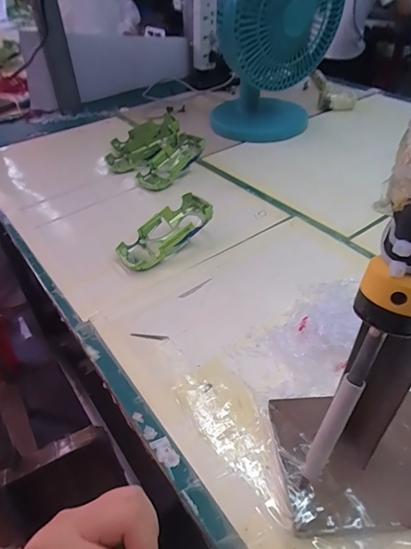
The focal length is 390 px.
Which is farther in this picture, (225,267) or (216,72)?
(216,72)

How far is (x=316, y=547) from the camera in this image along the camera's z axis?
0.863ft

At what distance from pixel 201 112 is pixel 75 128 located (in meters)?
0.29

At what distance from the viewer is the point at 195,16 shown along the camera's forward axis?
0.98 meters

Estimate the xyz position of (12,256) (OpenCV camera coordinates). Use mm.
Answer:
(-488, -46, 997)

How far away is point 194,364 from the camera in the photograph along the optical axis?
0.38 meters

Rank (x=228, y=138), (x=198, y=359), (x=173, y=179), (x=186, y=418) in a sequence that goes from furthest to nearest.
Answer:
(x=228, y=138) > (x=173, y=179) > (x=198, y=359) > (x=186, y=418)

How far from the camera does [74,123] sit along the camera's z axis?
2.817 feet

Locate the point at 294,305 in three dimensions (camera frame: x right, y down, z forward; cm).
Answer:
(9.8, 3.4, 43.4)

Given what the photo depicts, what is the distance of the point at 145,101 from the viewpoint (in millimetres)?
939

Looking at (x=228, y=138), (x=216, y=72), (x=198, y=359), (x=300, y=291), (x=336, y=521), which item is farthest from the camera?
(x=216, y=72)

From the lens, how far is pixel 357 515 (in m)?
0.27

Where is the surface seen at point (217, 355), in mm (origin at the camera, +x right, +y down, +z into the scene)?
(12, 79, 386)

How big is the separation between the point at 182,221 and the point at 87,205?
6.38 inches

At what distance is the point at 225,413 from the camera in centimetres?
34.5

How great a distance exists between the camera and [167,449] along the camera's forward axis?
321mm

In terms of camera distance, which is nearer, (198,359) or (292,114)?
(198,359)

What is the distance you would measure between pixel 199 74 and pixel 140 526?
41.60 inches

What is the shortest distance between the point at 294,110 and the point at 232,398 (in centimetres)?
65.7

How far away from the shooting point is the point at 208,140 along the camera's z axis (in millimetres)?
751

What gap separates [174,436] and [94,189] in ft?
1.41

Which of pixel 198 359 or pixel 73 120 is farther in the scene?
pixel 73 120

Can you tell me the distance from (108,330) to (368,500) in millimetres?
277
